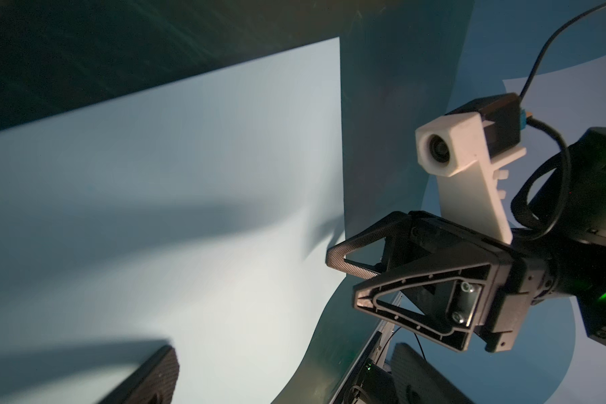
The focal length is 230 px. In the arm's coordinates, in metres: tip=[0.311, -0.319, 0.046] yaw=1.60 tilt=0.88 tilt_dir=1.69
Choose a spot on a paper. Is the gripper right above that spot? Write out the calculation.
Paper: pixel (155, 208)
Spot straight below the gripper: (233, 299)
Error right in the image: about -0.026 m
Error up in the image: about 0.056 m
Image right, in the arm's axes = (cos(yaw), sin(yaw)) = (cos(1.60), sin(1.60)) = (-0.029, 1.000)
Image up, in the arm's axes = (-sin(yaw), cos(yaw)) = (-1.000, -0.029)
Move = error right * image right + error up * image up = -0.026 * (-0.029, 1.000) + 0.056 * (-1.000, -0.029) = (-0.055, -0.028) m
Target = tip + move = (0.311, -0.319) + (-0.055, -0.028) = (0.256, -0.347) m
Distance to move = sqrt((-0.055)^2 + (-0.028)^2) = 0.062 m
Lined up (within 0.02 m)? 0.062 >= 0.02, so no
